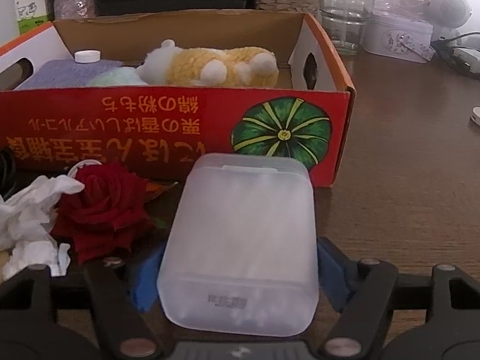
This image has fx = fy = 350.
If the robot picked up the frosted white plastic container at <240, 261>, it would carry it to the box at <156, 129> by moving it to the left in the frame.
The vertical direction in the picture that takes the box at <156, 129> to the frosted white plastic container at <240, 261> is down.
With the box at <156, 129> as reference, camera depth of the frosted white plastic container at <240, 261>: closer.
